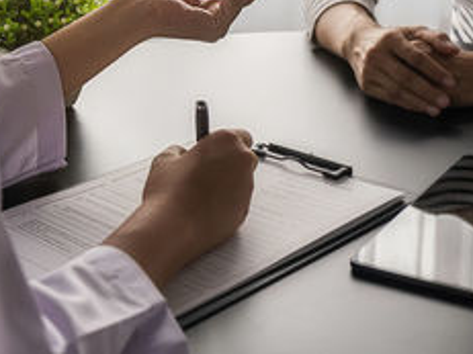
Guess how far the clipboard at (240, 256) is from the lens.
Looks like 39.3 inches.
